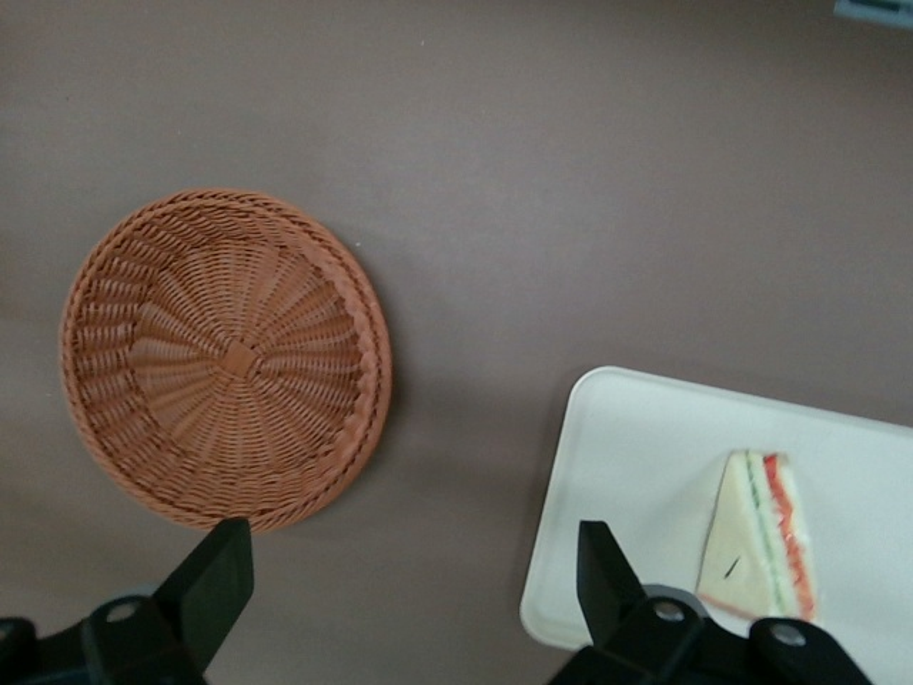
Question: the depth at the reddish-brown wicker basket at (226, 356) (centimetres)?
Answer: 50.4

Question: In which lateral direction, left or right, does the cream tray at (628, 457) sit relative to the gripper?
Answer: right

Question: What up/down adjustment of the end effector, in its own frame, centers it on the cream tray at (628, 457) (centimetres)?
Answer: 9.9 down

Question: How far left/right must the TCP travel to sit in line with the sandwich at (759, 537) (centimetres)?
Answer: 26.8 right

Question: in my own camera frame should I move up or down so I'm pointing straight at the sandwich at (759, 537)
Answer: down

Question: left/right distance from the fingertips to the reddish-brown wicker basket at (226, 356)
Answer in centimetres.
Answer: 20.0 left

